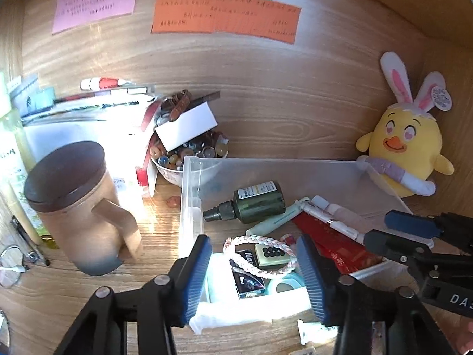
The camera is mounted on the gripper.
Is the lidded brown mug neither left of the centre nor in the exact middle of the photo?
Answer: no
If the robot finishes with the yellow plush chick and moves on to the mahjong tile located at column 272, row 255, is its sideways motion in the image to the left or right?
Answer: left
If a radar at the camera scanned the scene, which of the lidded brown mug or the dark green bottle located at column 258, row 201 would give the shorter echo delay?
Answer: the lidded brown mug
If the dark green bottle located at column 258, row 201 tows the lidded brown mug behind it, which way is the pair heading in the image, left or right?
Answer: right
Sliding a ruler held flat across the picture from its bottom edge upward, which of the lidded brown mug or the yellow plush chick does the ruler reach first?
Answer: the lidded brown mug
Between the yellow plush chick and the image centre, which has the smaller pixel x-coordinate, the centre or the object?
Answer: the centre
